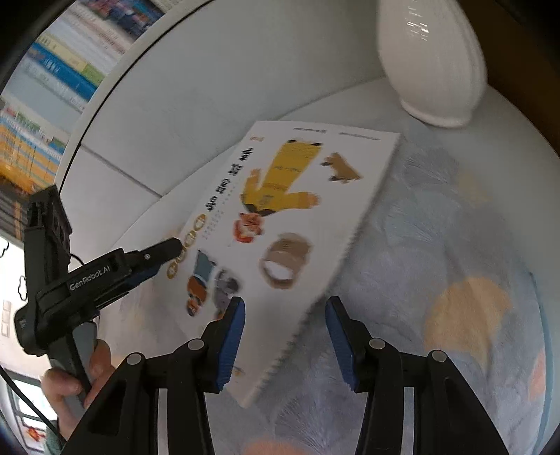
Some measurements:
In camera coordinates, the surface at (201, 66) has a depth of 14.0 cm.
In camera coordinates, the surface at (153, 322) has a depth of 19.3 cm.
In camera coordinates, the surface at (259, 362) has a depth of 12.5 cm.
In camera coordinates, the surface at (288, 329) has a depth of 12.5 cm.
